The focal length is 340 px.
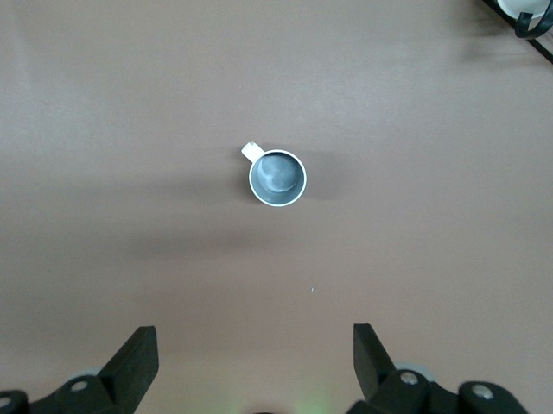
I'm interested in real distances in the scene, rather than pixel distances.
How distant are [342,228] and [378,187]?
93 mm

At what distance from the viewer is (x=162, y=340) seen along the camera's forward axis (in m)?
0.649

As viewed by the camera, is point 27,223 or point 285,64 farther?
point 27,223

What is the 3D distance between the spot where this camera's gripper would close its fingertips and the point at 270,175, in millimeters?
419

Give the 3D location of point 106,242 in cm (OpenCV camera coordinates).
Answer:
(-31.4, 6.3, 60.7)

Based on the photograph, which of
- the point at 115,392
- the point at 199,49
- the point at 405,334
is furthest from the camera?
the point at 405,334

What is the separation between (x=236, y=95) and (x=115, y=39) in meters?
0.211

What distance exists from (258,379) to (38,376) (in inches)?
17.74

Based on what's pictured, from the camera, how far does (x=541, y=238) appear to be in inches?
22.93

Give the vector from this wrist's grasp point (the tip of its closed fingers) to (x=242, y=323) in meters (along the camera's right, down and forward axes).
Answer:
(-0.058, 0.161, 0.473)

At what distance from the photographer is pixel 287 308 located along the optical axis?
626 millimetres

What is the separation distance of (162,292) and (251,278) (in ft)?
0.558

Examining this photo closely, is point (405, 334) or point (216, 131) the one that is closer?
point (216, 131)

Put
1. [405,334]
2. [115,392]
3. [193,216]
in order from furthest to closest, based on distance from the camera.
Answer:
[405,334]
[193,216]
[115,392]

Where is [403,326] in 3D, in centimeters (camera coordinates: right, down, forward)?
(23.5, 22.4, 62.9)

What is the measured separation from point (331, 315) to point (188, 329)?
275 mm

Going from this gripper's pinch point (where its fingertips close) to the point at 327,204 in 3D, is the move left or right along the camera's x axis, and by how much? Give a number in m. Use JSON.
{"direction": "right", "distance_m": 0.094}

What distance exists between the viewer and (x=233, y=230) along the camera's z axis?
1.954 feet

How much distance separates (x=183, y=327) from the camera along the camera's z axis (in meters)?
0.642

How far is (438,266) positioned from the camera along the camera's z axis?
0.600m

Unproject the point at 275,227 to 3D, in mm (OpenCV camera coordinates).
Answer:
(-6, 33, 592)

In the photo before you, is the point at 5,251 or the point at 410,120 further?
the point at 5,251

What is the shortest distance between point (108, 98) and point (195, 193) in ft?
0.691

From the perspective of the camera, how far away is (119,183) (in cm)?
58.1

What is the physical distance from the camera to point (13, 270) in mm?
625

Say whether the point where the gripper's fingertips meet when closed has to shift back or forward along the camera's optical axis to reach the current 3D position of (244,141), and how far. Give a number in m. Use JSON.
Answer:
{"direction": "forward", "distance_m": 0.396}

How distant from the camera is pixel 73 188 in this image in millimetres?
586
